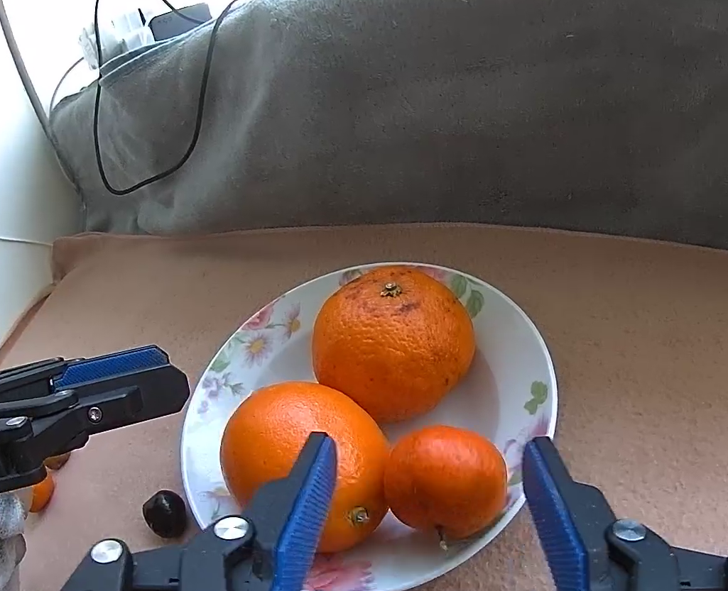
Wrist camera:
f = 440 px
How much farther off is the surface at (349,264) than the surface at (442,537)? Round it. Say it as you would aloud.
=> Seventeen centimetres.
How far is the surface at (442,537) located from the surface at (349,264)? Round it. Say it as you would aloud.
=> Twenty-one centimetres.
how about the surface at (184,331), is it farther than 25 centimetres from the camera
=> Yes.
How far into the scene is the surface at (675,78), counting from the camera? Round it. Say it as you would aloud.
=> Sixteen centimetres.
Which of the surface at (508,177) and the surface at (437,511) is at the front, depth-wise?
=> The surface at (437,511).
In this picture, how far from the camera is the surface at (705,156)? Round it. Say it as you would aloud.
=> Eighteen centimetres.
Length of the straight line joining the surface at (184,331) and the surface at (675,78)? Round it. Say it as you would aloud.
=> Thirty-six centimetres.
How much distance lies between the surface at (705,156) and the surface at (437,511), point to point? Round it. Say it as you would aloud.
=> Twenty-three centimetres.
